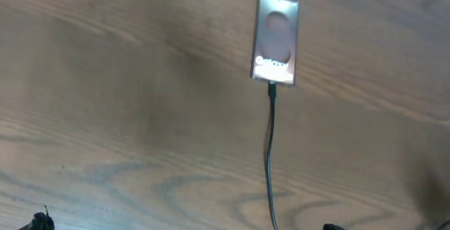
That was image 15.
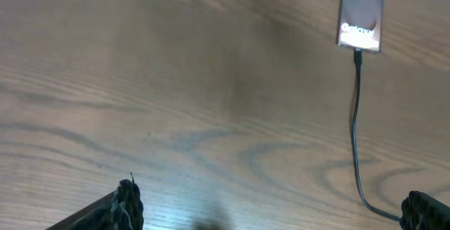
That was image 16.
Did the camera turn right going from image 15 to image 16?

no

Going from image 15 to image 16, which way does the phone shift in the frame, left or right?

right

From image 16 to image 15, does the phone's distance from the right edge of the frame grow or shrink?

grow

